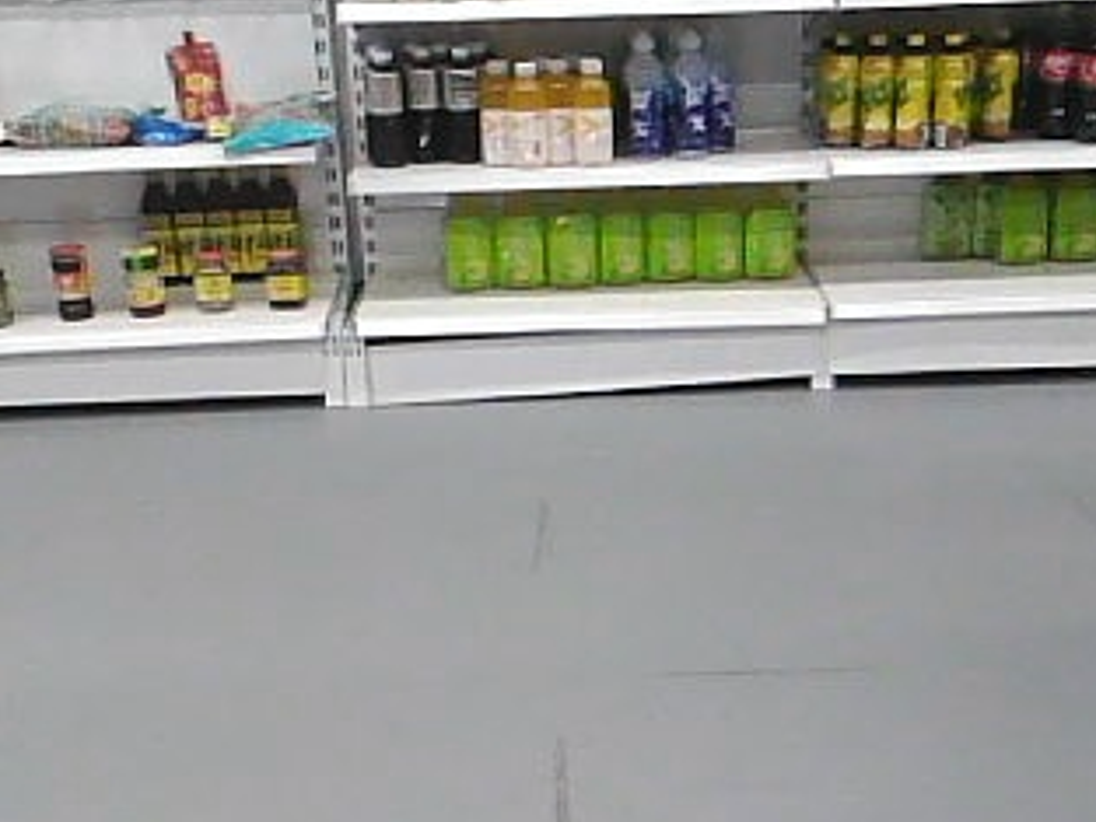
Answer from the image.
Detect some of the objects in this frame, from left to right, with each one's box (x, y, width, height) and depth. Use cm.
- small jar: [49, 241, 46, 81], 320.1 cm
- small jar: [123, 241, 45, 77], 319.9 cm
- small jar: [266, 245, 46, 63], 324.7 cm
- white store shelf: [350, 136, 480, 63], 318.4 cm
- white store shelf: [354, 276, 472, 67], 327.0 cm

